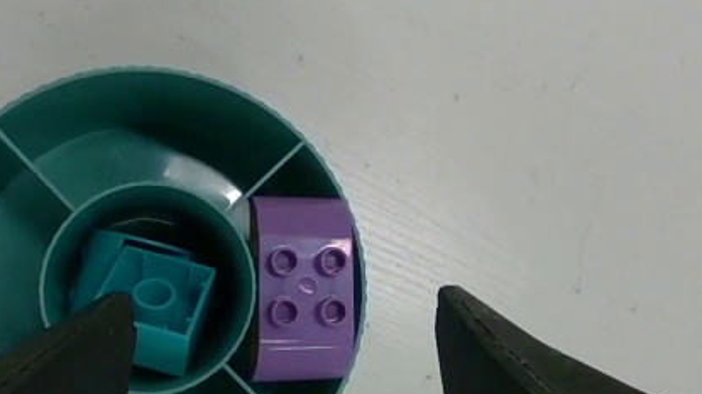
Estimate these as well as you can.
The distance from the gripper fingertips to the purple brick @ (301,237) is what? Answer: 71 mm
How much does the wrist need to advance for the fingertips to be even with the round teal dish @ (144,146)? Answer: 130 mm
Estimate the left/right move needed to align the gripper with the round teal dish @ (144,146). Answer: Left: 65 mm
